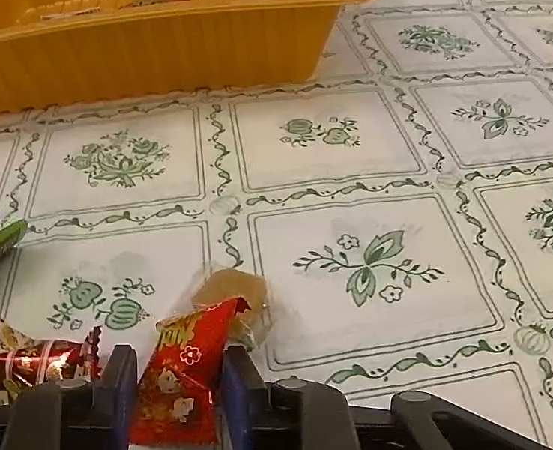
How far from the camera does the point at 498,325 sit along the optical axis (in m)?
0.186

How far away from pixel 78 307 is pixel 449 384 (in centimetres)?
13.5

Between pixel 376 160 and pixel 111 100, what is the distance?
0.153m

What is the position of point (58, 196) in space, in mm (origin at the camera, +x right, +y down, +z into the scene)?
(-100, -14, 245)

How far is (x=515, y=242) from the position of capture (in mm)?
214

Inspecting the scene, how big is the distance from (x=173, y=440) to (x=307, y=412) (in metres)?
0.071

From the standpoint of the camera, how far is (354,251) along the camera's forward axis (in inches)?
8.44

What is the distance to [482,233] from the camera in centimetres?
21.9

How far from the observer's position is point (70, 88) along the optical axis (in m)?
0.290

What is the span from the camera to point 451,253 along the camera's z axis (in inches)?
8.35

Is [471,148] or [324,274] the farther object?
[471,148]

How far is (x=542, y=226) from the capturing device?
0.723 feet

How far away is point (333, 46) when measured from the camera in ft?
1.107

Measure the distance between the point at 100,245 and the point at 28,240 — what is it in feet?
0.115

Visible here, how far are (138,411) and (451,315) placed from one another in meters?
0.113

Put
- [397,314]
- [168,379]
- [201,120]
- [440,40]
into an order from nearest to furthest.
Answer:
[168,379] → [397,314] → [201,120] → [440,40]

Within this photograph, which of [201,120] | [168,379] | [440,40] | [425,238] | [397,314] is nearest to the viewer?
[168,379]

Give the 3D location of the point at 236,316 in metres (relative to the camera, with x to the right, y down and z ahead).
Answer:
(-0.011, 0.026, 0.160)

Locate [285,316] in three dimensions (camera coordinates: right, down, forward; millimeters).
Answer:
(4, 32, 195)

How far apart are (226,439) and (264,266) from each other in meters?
0.072

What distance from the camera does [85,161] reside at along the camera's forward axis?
0.861 feet

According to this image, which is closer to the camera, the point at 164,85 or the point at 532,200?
the point at 532,200

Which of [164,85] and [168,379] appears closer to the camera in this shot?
[168,379]
